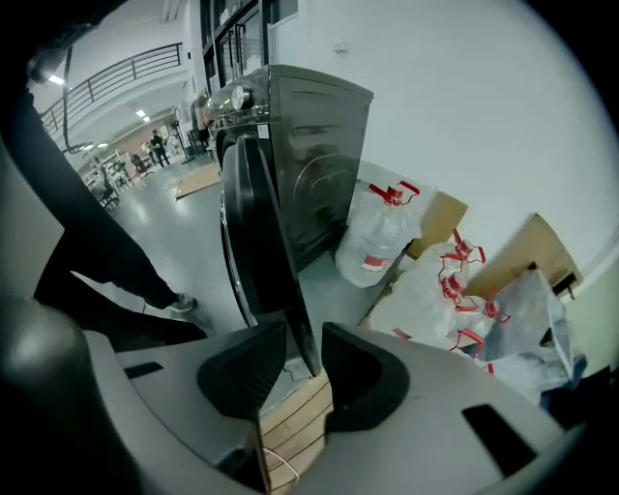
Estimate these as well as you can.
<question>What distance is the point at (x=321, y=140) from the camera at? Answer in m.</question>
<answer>~0.372m</answer>
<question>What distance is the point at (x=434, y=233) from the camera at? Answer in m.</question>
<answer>~0.739m</answer>
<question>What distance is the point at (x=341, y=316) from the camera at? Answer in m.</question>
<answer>~0.662m</answer>
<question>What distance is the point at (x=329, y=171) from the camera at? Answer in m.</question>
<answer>~0.482m</answer>
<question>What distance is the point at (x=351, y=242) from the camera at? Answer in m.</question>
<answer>~0.654m</answer>
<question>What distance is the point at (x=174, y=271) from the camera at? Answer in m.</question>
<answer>~0.826m</answer>
